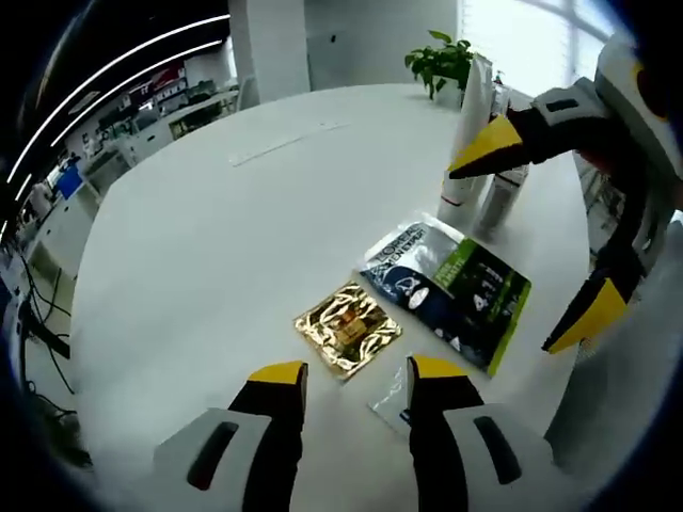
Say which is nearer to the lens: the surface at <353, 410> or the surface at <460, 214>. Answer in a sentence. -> Of the surface at <353, 410> and the surface at <460, 214>, the one in front from the camera's view is the surface at <353, 410>.
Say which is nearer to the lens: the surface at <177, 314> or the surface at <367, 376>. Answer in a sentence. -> Of the surface at <177, 314> and the surface at <367, 376>, the one in front from the camera's view is the surface at <367, 376>.
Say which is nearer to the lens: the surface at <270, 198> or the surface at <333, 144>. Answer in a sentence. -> Of the surface at <270, 198> and the surface at <333, 144>, the one in front from the camera's view is the surface at <270, 198>.
